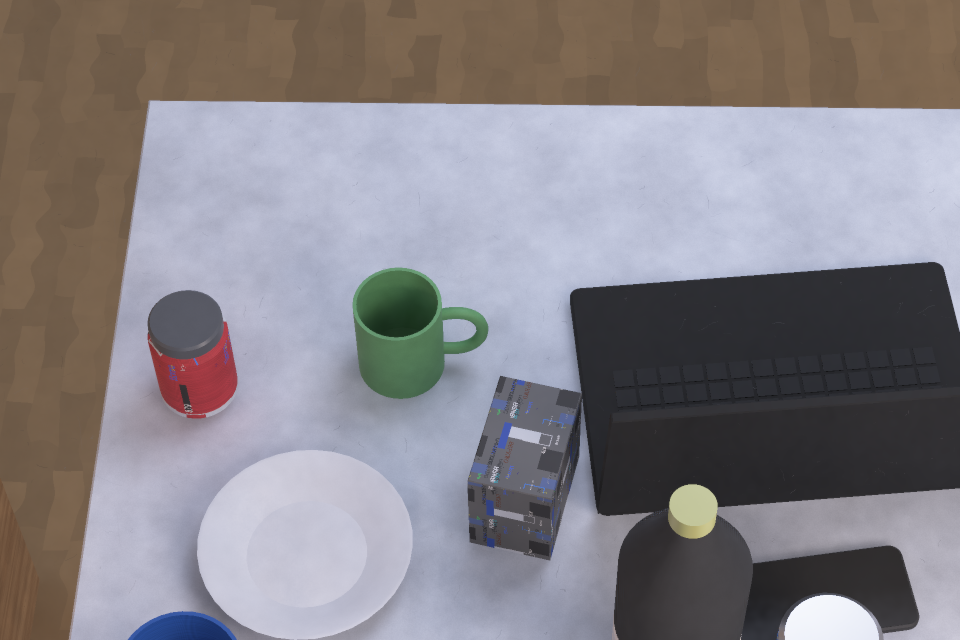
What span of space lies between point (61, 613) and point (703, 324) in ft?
4.020

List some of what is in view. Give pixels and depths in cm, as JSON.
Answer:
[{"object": "jar", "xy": [192, 354], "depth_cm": 167.9}, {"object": "laptop", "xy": [767, 362], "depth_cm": 176.4}]

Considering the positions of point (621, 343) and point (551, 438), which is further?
point (621, 343)

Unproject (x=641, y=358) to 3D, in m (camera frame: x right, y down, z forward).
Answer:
(0.132, 0.032, 1.769)

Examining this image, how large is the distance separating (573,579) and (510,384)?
159 mm

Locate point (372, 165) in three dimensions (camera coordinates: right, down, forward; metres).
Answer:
(-0.095, -0.136, 1.904)

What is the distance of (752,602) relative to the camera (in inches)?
64.75

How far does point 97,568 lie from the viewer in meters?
1.679

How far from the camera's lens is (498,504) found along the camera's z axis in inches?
64.00

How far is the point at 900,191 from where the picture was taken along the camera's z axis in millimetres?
1879

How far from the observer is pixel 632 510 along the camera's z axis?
1690 mm

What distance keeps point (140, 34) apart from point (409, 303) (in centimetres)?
162.6

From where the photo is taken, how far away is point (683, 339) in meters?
1.779

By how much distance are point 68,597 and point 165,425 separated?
1045 millimetres

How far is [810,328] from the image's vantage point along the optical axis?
178.4cm

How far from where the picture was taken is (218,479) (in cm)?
172.3

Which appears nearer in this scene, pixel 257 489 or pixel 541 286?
pixel 257 489
